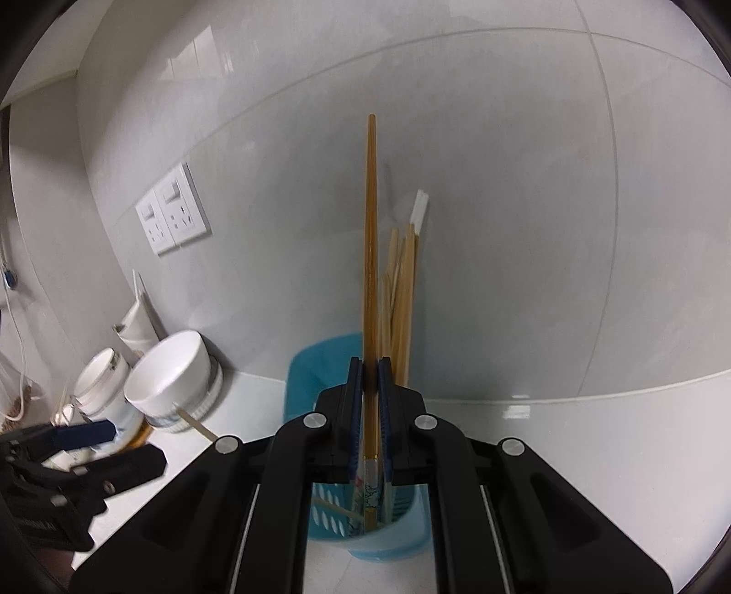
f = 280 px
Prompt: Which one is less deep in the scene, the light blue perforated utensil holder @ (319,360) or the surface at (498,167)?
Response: the surface at (498,167)

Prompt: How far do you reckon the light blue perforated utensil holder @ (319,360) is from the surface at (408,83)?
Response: 21.6 cm

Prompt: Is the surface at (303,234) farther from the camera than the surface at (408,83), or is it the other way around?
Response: the surface at (303,234)

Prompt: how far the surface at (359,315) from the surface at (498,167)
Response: 17.2 cm

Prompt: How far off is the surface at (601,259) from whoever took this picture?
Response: 15.3 cm

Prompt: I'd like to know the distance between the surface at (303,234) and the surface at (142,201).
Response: 27.7 cm

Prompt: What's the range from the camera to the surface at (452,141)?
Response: 15.3 cm

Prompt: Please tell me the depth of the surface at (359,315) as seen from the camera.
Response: 25.9 cm

